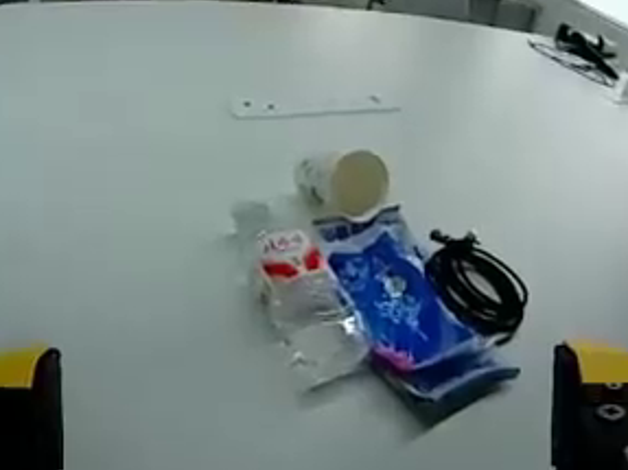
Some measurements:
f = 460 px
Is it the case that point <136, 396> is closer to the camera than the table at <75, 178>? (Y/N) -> Y
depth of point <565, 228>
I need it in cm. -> Around 55.8 cm.
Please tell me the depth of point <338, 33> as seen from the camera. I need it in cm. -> Roughly 100.0 cm from the viewpoint.
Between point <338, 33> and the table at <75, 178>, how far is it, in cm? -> Straight line: 76.1 cm.
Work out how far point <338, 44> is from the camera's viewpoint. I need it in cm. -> I'd say 93.3 cm.
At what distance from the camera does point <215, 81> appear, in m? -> Depth: 0.674 m.
